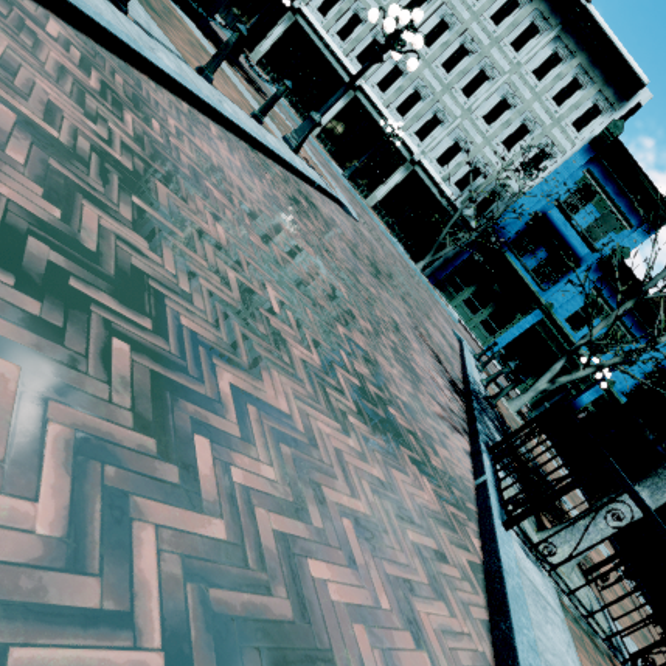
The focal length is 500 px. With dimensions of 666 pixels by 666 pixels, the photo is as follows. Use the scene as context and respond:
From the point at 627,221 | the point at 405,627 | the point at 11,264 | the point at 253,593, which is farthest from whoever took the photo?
the point at 627,221

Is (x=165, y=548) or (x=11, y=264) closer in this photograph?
(x=165, y=548)

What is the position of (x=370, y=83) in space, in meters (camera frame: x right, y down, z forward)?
(2.04, -13.08, 28.09)

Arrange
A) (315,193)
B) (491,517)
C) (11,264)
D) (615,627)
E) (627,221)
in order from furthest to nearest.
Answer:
(627,221)
(315,193)
(615,627)
(491,517)
(11,264)

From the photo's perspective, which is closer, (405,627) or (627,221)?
(405,627)

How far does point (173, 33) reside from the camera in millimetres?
8418

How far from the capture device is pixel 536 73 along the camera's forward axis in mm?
26183

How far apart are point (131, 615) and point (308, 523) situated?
3.17ft

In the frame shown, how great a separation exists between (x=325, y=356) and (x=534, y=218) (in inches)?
1001

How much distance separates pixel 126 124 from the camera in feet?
12.4

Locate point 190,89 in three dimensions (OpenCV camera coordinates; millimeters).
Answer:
(-1594, -2697, 6011)

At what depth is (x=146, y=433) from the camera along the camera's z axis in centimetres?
166

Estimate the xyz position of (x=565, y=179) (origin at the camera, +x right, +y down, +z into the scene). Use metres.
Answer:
(11.83, -7.63, 25.83)

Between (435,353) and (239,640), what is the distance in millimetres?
8600

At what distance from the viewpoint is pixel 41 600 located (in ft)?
3.38

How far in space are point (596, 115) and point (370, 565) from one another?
29297mm

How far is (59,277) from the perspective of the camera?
190 cm

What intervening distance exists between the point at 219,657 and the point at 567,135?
1159 inches

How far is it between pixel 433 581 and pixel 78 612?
2.06 metres

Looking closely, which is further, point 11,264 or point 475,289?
point 475,289

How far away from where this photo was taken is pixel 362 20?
27901 millimetres

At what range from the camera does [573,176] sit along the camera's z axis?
84.5 ft

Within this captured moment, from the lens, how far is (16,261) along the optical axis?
177 centimetres
